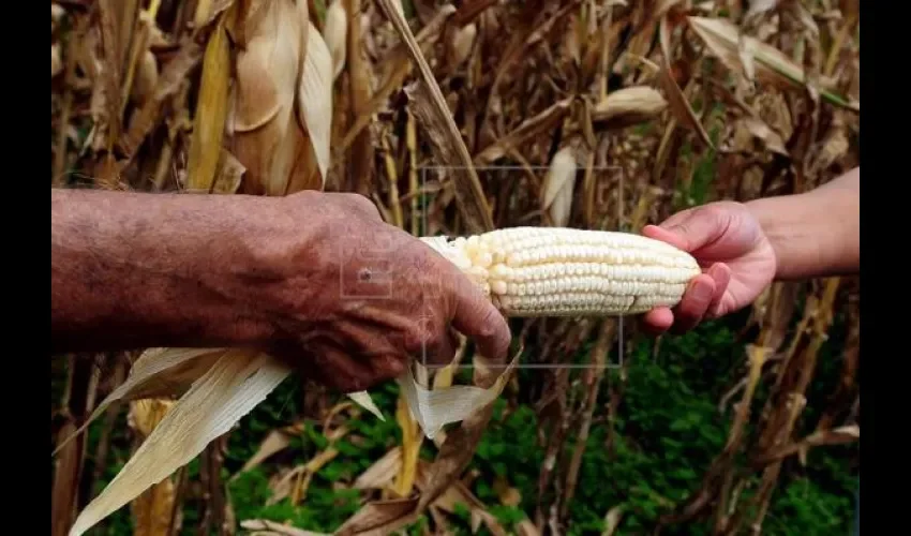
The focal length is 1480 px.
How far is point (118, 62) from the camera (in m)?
1.042
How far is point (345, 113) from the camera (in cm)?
115.2
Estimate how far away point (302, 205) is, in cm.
78.7
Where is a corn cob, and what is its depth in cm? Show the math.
Pixel: (570, 270)
Endpoints: (422, 238), (697, 274)
Size in the image = sqrt((697 - 422)**2 + (274 - 238)**2) = 277 px
Real size ~ 16.0 cm
Distance = focal length * real size / size in the image = 1480 * 16.0 / 277 = 85.5 cm
